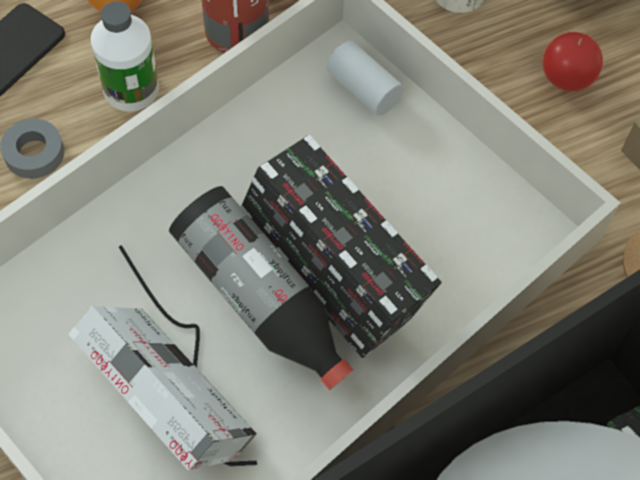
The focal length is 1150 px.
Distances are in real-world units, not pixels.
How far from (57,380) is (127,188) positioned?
0.730 ft

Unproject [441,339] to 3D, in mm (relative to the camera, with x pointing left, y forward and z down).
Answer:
(-121, 1148, 99)

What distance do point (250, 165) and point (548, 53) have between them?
1.150 feet

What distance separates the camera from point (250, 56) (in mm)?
1237

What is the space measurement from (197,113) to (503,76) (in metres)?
0.349

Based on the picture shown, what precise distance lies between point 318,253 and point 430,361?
14.4 centimetres

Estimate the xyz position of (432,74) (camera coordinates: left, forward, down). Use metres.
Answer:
(-0.122, 1.250, -0.180)

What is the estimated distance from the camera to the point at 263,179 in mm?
1058

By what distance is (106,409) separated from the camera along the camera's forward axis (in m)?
1.105

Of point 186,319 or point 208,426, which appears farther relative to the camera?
point 186,319

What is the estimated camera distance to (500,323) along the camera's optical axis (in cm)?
113.4

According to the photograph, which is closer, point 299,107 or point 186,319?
point 186,319

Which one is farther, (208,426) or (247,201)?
(247,201)

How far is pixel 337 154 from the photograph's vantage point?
1.245 metres

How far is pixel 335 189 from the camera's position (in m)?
1.067

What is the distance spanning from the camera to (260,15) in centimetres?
126.0

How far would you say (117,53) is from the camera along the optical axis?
118.3cm
